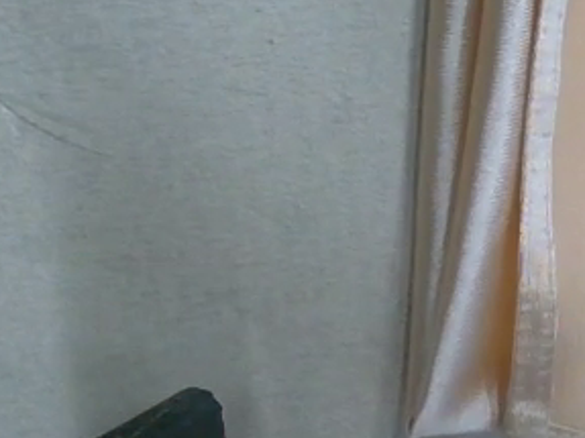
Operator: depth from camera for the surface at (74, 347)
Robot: Approximately 16.9 centimeters.
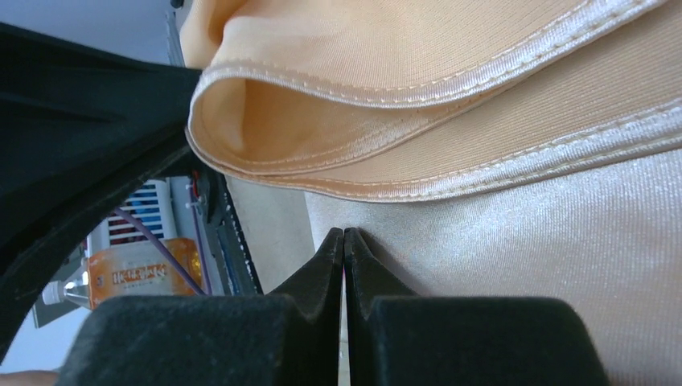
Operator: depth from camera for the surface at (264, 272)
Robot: Approximately 28.4 centimeters.
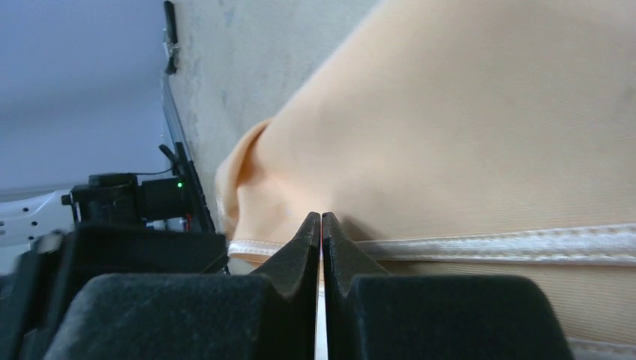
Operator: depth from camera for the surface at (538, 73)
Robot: Approximately 7.6 centimeters.
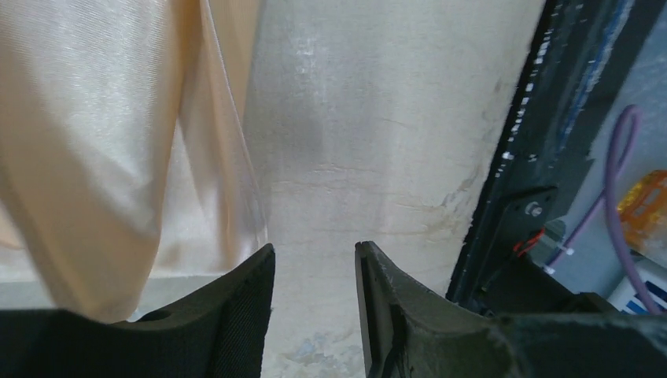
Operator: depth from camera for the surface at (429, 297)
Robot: Approximately 8.9 centimeters.
